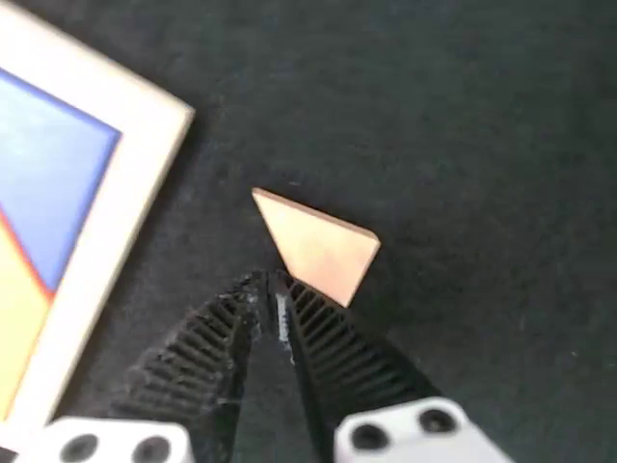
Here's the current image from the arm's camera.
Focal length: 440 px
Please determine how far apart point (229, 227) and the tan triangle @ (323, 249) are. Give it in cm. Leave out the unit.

2.6

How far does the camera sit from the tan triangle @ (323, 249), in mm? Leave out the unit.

115

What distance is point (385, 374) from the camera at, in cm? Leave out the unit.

8.9

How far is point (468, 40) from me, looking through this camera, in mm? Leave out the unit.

102

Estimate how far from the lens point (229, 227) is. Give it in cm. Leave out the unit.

11.7

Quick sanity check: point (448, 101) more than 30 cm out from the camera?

no

